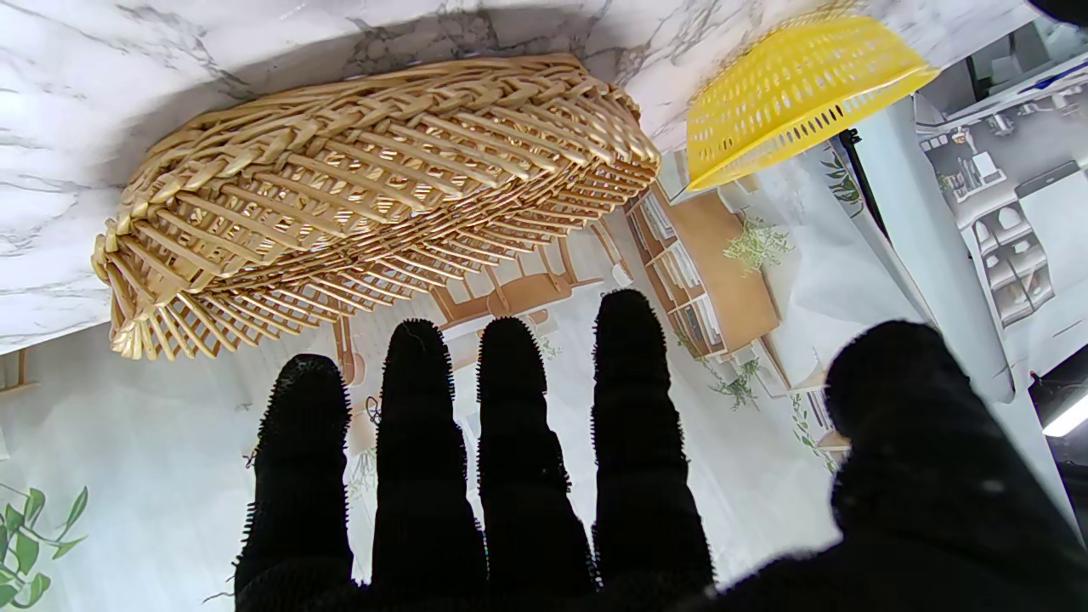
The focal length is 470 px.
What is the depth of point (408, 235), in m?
0.370
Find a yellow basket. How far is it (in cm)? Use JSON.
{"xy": [790, 93], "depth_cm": 31.5}
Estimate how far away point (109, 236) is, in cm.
18.0
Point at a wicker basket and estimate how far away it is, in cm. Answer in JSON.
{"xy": [365, 187], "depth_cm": 17.3}
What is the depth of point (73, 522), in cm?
50.3
